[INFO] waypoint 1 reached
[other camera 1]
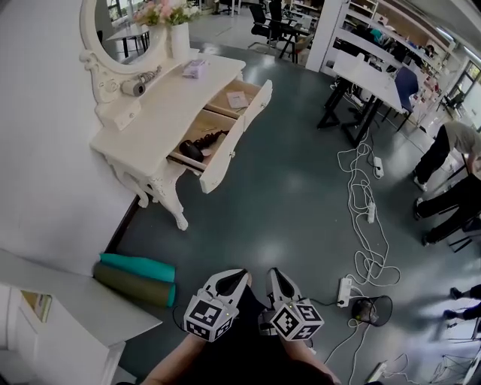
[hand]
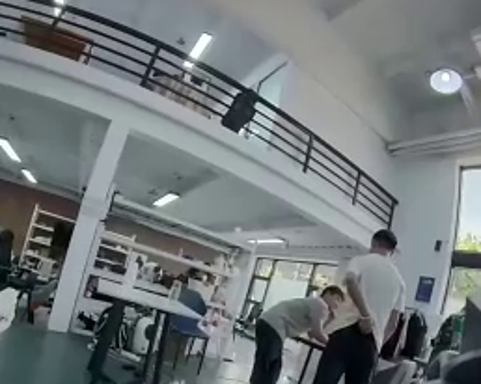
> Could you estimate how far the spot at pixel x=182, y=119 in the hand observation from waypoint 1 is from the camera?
324 centimeters.
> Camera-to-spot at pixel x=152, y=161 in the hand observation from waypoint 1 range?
412 centimeters.
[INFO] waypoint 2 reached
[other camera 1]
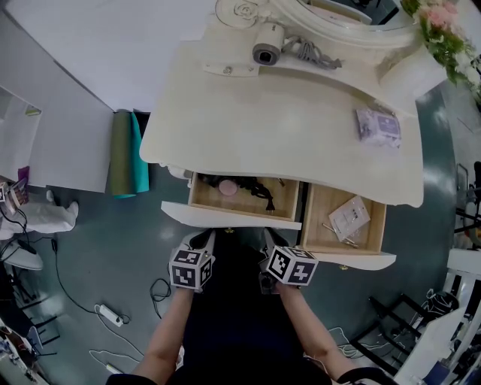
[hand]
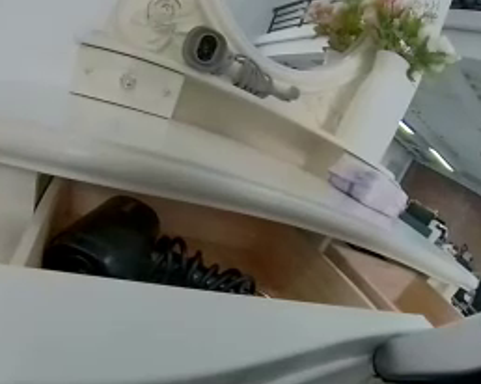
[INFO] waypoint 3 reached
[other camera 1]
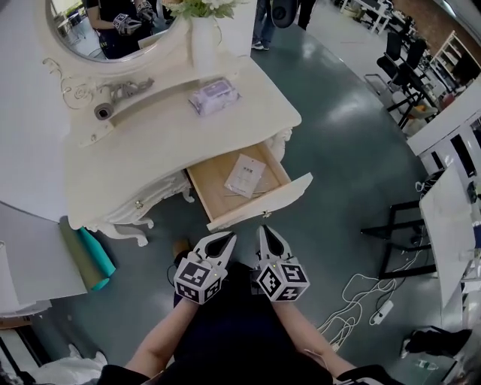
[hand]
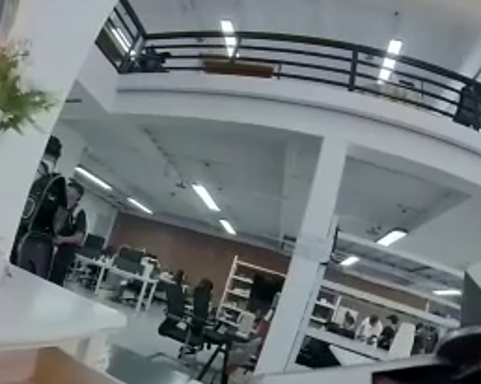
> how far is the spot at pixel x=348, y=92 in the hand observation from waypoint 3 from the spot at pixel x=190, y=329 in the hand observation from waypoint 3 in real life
289 centimeters.
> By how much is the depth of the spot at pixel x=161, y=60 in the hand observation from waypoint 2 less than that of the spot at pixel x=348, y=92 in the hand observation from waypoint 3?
217 centimeters.
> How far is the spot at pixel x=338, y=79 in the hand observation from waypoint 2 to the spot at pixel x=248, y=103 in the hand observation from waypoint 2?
28 centimeters.
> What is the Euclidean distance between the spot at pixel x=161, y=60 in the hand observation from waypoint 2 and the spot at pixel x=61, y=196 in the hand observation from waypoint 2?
30 centimeters.
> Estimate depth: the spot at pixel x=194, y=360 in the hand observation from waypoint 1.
279 centimeters.
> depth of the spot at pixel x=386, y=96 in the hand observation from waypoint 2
65 centimeters.
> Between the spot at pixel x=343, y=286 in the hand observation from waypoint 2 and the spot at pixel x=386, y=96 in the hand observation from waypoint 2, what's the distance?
53 centimeters.
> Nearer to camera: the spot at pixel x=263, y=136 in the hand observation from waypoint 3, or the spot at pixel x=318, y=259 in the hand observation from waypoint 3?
The spot at pixel x=318, y=259 in the hand observation from waypoint 3.
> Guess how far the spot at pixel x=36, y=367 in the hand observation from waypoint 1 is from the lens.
133 centimeters.
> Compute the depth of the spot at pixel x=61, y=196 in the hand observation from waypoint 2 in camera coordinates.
21 centimeters.
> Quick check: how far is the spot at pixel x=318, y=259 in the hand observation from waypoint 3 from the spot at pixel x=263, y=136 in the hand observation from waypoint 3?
133 centimeters.
